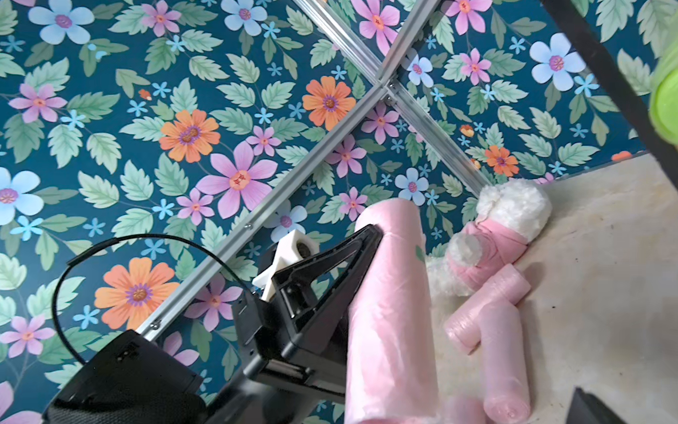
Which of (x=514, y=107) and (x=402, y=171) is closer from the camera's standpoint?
(x=514, y=107)

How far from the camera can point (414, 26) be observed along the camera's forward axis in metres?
0.597

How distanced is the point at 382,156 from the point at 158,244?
473 mm

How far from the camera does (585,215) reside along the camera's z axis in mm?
450

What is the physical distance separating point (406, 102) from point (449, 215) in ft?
0.899

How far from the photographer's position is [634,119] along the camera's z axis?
16.4 cm

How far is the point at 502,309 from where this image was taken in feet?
1.340

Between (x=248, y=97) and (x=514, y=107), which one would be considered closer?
(x=514, y=107)

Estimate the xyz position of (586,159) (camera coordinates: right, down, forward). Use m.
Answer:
(0.456, -0.091, 0.546)

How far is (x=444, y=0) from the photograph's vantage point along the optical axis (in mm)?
550

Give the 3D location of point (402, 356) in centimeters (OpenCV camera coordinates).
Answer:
(3.2, 6.7, 16.2)

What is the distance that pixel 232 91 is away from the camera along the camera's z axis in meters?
0.755

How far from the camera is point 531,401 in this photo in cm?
32.8

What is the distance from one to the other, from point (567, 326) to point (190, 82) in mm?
770

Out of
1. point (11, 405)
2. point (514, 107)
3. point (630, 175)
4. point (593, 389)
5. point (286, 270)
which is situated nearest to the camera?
point (286, 270)

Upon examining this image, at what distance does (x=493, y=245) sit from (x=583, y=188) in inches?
7.31

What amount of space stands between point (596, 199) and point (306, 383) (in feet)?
1.620

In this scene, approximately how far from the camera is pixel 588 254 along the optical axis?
1.292ft

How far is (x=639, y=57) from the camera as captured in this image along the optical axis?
392mm

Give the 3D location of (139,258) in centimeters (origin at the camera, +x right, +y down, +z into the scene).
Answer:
(-35.0, 7.9, 69.2)

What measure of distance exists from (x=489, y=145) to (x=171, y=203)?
0.656m

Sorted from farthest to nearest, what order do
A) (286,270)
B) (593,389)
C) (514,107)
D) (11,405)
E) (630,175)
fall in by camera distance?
(11,405), (514,107), (630,175), (593,389), (286,270)

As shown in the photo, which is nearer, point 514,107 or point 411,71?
point 514,107
